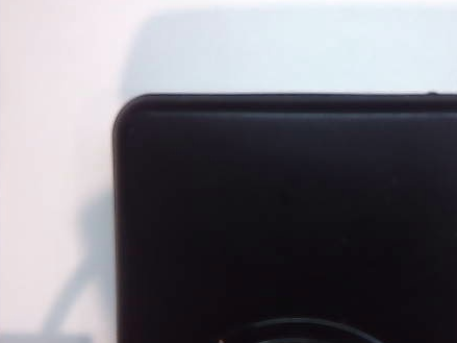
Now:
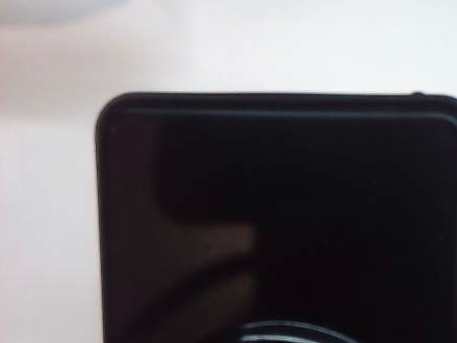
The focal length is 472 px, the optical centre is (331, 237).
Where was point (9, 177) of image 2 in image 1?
out of view
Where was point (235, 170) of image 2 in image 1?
moved
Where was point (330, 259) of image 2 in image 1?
moved
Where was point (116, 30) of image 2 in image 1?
out of view
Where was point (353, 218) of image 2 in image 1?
moved
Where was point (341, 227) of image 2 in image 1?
moved
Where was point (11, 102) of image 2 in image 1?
out of view
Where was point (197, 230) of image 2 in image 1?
moved
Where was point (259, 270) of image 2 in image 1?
moved
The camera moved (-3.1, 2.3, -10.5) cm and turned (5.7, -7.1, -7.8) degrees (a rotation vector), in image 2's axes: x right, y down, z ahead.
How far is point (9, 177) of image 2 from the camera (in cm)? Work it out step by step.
Match in image 1: out of view, so can't triangulate
Estimated depth: about 23.6 cm
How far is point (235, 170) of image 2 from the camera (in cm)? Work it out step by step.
Match in image 1: it moved, so can't triangulate
Estimated depth: about 8.2 cm
